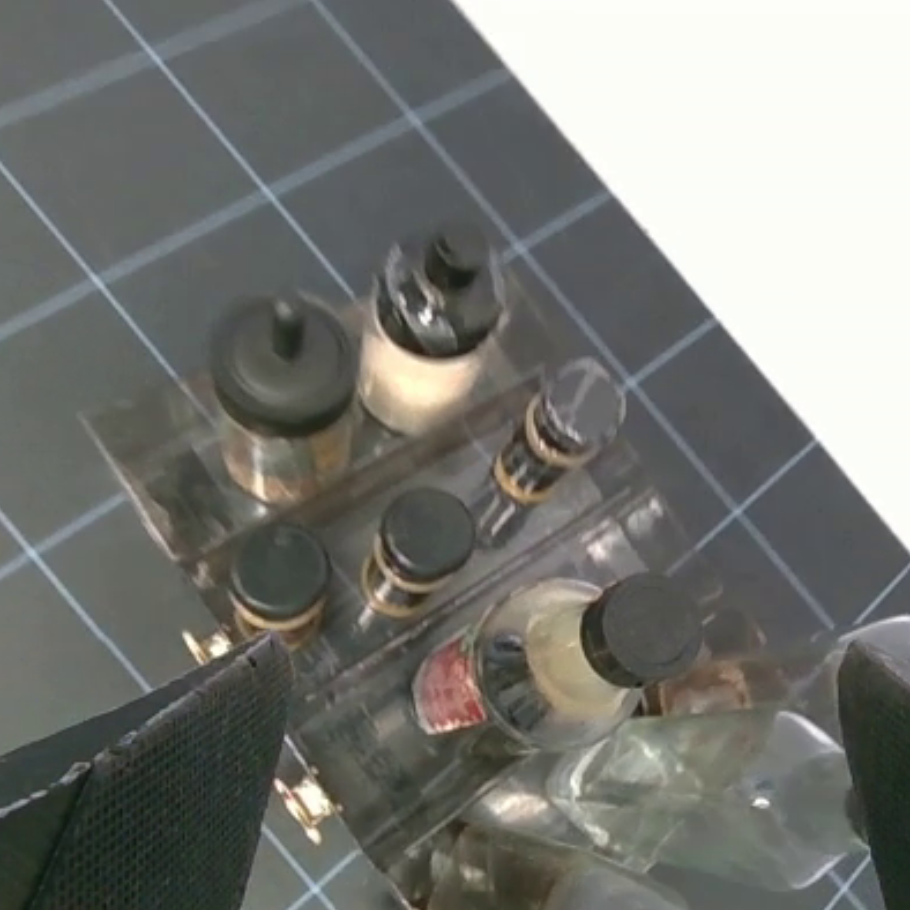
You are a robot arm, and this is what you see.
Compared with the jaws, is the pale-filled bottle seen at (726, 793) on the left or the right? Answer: The answer is right.
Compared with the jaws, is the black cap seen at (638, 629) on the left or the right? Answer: The answer is right.
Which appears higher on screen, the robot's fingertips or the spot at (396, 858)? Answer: In the picture, the robot's fingertips appear higher than the spot at (396, 858).
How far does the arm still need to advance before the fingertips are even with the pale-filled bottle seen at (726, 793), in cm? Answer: The pale-filled bottle seen at (726, 793): 6.1 centimeters.
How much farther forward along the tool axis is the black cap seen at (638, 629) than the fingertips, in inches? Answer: Still 2.5 inches.
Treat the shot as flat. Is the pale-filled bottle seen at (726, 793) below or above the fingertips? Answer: In the shot, the pale-filled bottle seen at (726, 793) is below the fingertips.
